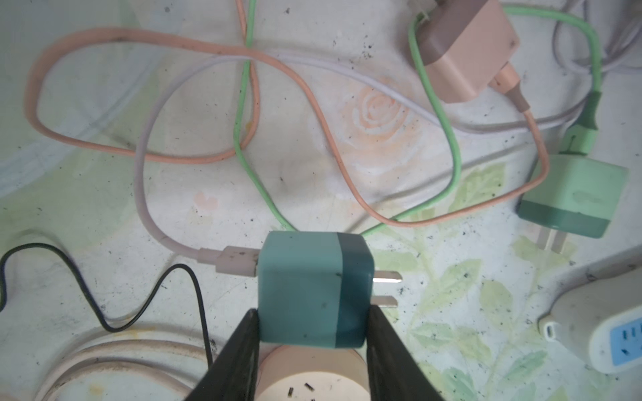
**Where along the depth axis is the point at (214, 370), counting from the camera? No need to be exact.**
0.06 m.

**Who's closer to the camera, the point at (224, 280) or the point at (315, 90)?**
The point at (315, 90).

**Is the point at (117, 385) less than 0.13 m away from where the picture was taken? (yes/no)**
No.

